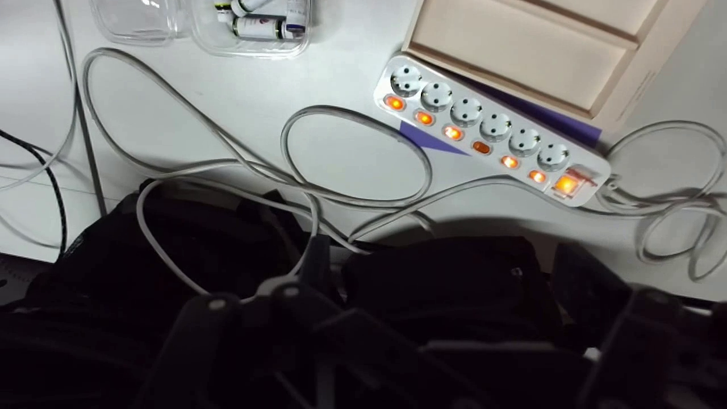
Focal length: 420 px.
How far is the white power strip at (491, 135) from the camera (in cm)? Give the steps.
Actual size ≈ 31.3 cm
Edges: (381, 76), (596, 191)
Apparent size = √((596 − 381)² + (191 − 76)²) = 244 px
Distance = focal length × actual size ÷ apparent size = 420 × 31.3 ÷ 244 = 53.9 cm
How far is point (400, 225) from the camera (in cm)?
65.2
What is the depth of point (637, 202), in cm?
57.3
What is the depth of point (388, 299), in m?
0.55
